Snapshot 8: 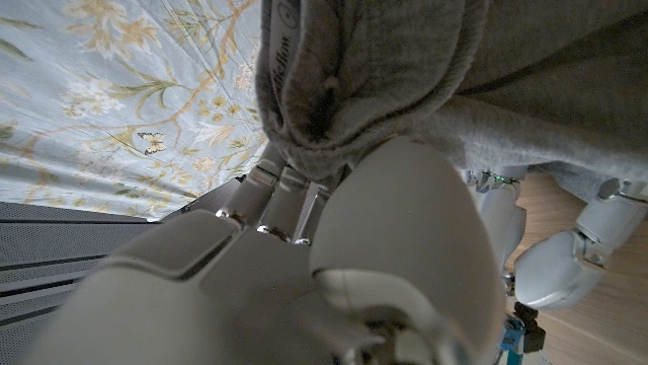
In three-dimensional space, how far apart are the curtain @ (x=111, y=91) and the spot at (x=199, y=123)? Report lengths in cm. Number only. 17.6
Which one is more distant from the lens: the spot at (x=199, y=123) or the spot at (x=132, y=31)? spot at (x=199, y=123)
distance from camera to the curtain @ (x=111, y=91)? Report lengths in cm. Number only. 38.9
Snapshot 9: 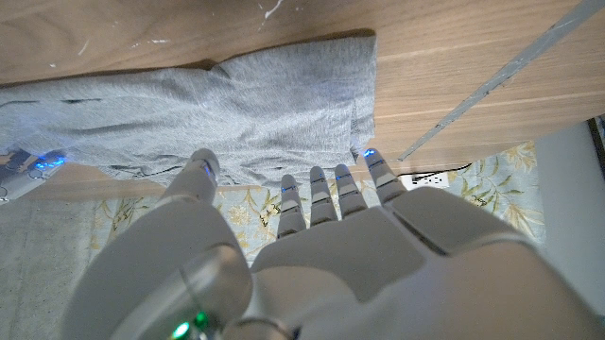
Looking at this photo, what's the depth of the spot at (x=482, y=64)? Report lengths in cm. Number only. 18.1
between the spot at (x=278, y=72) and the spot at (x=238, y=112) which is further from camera spot at (x=238, y=112)
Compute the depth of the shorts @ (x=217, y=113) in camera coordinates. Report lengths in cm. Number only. 20.1
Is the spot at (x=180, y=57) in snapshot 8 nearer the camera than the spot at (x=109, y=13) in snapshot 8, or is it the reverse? spot at (x=109, y=13) in snapshot 8
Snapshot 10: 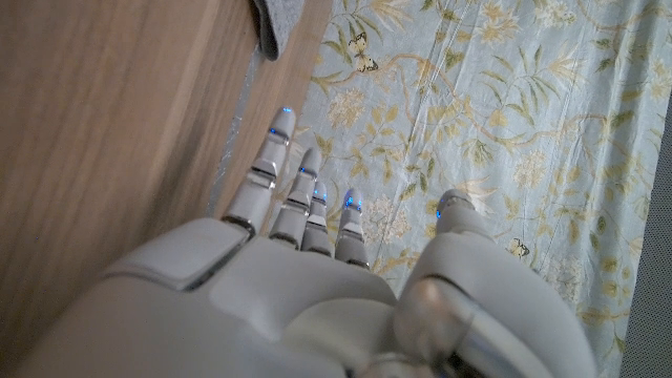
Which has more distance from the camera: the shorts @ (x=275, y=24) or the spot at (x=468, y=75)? spot at (x=468, y=75)
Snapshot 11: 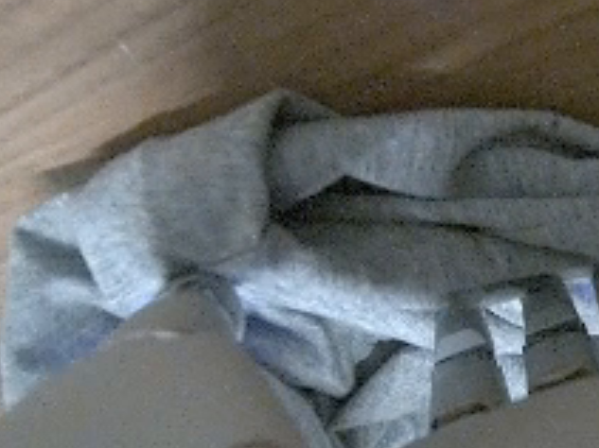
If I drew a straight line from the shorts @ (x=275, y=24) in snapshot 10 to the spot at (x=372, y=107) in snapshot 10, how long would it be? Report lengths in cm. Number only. 32.6
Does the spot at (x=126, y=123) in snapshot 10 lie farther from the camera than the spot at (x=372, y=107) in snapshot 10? no
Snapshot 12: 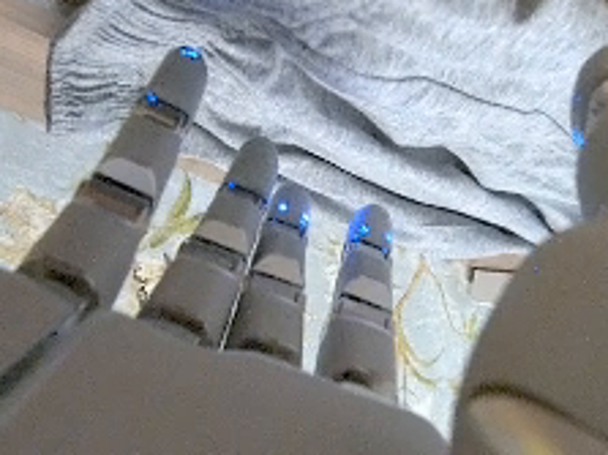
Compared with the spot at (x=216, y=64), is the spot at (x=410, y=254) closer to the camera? no
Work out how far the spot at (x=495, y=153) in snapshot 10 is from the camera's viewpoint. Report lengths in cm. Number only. 52.3
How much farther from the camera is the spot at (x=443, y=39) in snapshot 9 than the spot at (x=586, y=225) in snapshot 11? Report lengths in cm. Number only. 4.3
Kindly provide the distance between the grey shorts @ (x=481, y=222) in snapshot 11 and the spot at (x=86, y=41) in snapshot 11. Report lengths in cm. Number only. 7.6
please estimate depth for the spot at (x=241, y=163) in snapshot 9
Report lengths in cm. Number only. 40.5
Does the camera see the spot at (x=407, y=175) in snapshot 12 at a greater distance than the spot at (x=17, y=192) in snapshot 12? no
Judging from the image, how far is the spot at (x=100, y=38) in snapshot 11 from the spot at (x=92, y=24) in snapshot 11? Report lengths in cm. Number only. 0.3
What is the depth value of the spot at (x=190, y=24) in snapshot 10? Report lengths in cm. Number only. 14.0
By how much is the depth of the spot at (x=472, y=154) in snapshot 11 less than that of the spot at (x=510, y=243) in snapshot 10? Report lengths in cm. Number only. 39.8
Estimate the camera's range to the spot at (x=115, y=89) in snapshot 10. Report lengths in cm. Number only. 10.7
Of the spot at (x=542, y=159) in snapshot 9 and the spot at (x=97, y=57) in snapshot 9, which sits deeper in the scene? spot at (x=542, y=159) in snapshot 9
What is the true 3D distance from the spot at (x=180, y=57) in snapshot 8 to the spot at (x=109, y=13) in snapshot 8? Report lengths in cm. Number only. 9.9
